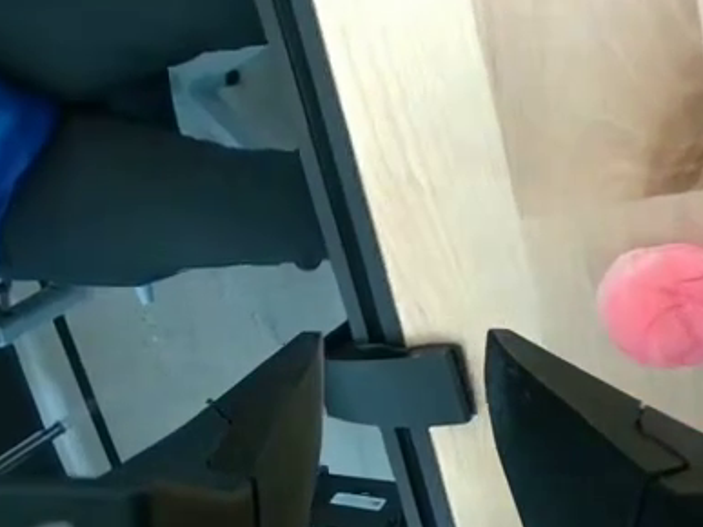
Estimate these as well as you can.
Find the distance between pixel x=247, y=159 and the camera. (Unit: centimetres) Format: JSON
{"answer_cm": 63.8}
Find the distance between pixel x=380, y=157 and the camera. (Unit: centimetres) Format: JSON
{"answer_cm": 16.8}
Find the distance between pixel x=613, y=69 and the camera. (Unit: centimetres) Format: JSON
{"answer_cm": 13.2}
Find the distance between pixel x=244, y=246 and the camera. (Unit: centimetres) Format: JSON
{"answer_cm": 63.2}
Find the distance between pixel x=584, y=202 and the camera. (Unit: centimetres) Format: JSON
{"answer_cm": 14.5}
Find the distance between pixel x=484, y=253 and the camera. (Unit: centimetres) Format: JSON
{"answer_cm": 16.3}
